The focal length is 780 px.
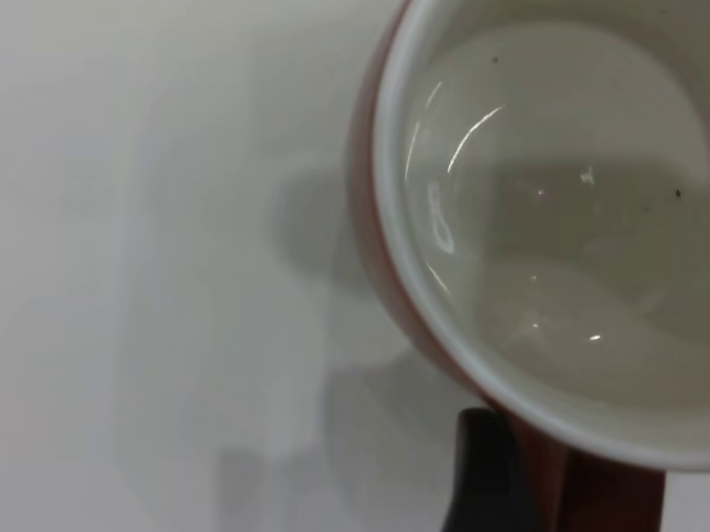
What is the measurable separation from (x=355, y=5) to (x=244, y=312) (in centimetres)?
8.3

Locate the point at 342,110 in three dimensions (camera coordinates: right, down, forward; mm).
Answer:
(-3, -39, 199)

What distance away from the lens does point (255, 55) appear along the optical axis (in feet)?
0.656

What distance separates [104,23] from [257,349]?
9.2 cm

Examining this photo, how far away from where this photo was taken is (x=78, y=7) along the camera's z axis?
203 mm

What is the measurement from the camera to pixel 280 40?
199mm

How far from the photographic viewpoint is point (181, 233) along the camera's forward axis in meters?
0.204

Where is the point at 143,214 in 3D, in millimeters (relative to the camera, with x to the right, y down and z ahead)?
(-55, -13, 205)

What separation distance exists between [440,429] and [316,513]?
100 millimetres

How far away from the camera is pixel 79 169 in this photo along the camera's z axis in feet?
0.674

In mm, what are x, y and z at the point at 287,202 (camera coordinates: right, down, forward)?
(-17, -16, 201)

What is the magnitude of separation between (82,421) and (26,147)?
2.88 inches

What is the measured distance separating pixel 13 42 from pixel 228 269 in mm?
80

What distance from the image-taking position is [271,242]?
0.663 ft

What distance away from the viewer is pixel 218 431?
0.674ft

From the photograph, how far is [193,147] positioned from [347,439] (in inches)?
3.36

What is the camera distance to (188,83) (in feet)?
0.664

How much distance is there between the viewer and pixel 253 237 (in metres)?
0.202
